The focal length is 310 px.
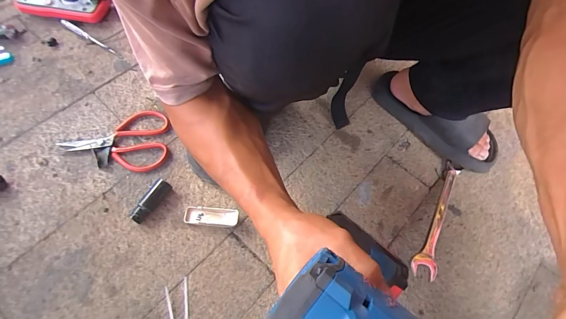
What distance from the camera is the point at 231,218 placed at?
48.2 cm

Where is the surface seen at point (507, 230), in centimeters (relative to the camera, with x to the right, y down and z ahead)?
(38.1, 12.1, 52.2)

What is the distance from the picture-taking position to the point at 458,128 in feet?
1.769

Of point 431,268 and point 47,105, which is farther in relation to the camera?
point 47,105

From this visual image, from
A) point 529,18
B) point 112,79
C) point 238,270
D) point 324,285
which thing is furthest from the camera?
point 112,79

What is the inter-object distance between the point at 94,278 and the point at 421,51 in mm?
610

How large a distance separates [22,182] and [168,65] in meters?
0.396

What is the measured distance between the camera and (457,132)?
0.542 metres

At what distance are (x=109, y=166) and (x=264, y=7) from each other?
0.454 meters

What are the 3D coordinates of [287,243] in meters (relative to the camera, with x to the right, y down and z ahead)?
(0.004, 0.069, 0.252)

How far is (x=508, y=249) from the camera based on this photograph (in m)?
0.508

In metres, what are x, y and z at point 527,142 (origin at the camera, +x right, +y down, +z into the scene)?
(0.188, -0.013, 0.236)

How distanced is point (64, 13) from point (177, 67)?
1.757 feet

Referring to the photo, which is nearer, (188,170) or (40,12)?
(188,170)

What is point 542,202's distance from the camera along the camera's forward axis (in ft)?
0.731

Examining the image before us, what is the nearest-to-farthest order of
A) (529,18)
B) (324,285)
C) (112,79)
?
(324,285) < (529,18) < (112,79)

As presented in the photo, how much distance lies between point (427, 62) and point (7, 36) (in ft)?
2.697

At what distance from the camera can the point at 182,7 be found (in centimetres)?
25.3

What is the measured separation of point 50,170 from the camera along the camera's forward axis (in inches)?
20.49

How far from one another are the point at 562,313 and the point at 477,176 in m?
0.440

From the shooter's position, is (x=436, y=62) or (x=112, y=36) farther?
(x=112, y=36)

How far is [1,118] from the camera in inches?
22.20

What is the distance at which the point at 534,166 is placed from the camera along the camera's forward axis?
228 millimetres
